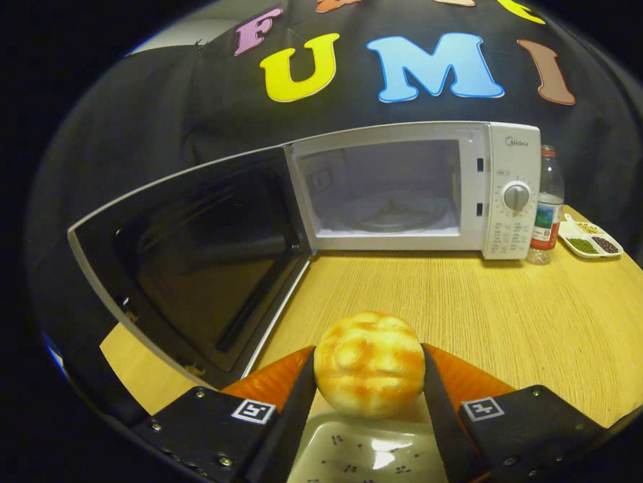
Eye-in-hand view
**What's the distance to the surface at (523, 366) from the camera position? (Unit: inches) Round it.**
5

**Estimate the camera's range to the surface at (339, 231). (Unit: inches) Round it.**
17

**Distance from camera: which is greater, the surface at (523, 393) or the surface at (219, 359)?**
surface at (219, 359)

